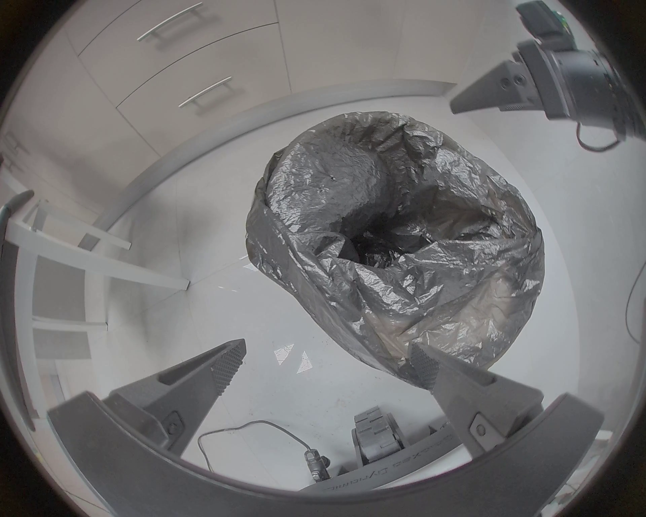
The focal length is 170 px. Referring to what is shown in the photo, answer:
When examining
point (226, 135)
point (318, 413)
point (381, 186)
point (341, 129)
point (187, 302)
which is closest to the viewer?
point (341, 129)

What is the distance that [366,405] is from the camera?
28.7 cm

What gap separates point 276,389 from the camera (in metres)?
0.304

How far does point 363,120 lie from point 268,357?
1.387 ft

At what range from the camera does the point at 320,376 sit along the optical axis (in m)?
0.310

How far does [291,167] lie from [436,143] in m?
0.156

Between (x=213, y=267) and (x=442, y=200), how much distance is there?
1.516 ft

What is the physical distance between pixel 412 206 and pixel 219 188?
1.671 feet

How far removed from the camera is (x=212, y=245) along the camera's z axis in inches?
15.77

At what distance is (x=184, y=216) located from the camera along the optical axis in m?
0.433

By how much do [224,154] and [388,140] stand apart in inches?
22.24

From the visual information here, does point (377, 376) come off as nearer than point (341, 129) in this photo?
No

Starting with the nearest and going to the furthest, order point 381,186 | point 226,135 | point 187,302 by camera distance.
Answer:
1. point 381,186
2. point 187,302
3. point 226,135

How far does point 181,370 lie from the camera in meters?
0.049

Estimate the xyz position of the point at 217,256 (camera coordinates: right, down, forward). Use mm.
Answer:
(-259, -4, 391)

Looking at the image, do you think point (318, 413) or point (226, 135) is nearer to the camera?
point (318, 413)

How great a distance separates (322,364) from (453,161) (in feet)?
1.263

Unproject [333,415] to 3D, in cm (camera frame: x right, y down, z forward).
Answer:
(2.3, 32.6, 28.4)

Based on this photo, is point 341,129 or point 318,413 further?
point 318,413

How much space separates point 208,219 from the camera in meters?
0.423

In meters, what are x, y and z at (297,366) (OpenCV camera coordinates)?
(-0.050, 0.219, 0.318)

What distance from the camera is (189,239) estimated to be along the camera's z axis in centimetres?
41.0

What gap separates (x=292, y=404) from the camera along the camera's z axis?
294 mm
